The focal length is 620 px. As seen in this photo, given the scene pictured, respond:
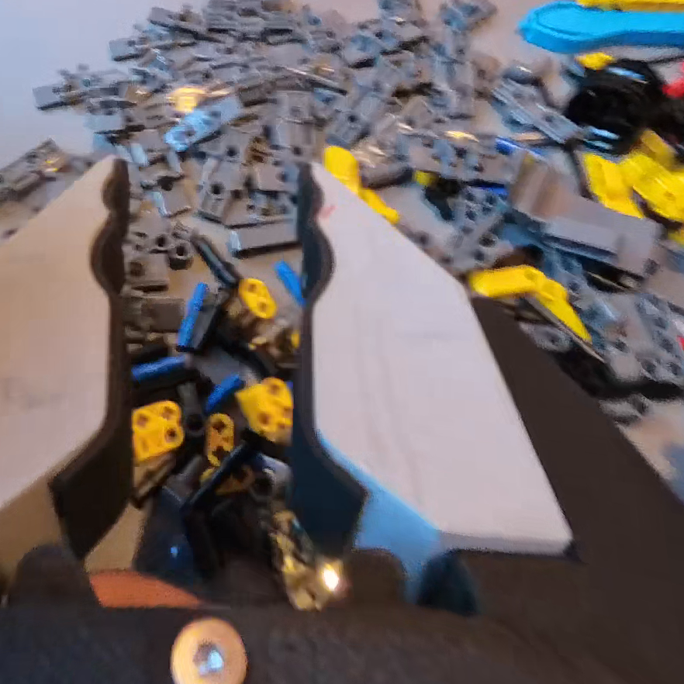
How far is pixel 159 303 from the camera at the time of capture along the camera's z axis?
7.98 inches

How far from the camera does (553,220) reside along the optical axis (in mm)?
229

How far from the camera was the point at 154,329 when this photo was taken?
20.4cm

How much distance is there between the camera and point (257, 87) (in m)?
0.24

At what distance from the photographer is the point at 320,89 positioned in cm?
25.0

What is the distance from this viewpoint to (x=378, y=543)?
0.07m

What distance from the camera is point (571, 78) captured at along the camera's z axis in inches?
11.19

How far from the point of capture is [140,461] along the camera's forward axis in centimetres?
18.5

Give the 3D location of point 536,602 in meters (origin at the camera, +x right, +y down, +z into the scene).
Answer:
(0.016, 0.023, 0.068)

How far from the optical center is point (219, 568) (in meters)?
0.18
